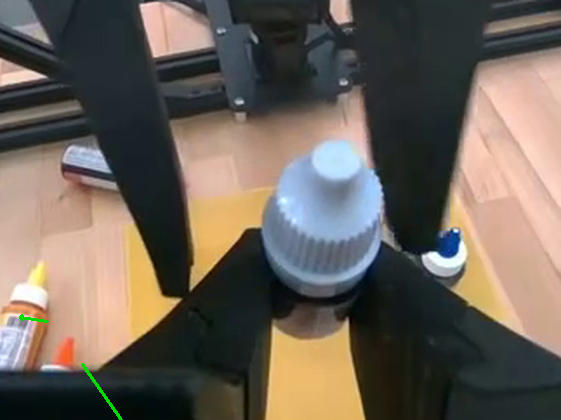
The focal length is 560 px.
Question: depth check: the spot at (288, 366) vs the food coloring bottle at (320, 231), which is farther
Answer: The spot at (288, 366)

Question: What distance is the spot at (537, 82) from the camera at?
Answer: Around 59.0 cm

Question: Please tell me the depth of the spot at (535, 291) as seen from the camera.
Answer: Around 47.0 cm

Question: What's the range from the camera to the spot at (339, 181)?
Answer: Around 7.4 cm

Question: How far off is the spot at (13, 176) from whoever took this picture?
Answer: Around 53.9 cm

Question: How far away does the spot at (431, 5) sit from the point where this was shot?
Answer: Around 8.1 cm

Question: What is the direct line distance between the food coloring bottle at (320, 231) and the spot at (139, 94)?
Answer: Around 3.2 cm

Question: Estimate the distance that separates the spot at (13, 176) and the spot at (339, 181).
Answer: Around 53.9 cm

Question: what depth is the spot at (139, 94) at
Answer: Around 7.8 cm

